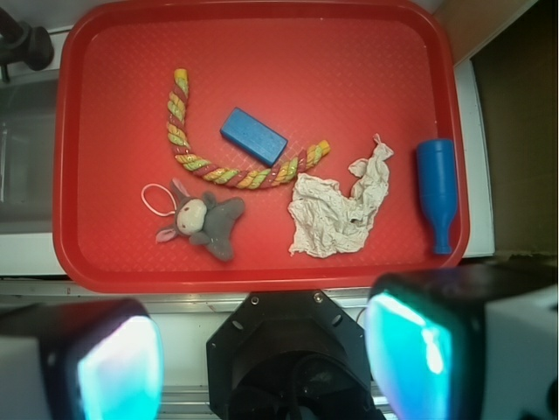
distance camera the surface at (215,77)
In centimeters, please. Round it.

~29 cm

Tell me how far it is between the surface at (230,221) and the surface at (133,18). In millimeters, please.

~236 mm

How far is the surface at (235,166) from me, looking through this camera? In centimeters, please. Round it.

~28 cm

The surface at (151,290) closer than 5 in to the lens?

Nope

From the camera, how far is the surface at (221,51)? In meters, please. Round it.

~0.29 m

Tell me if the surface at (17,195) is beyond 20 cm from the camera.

Yep

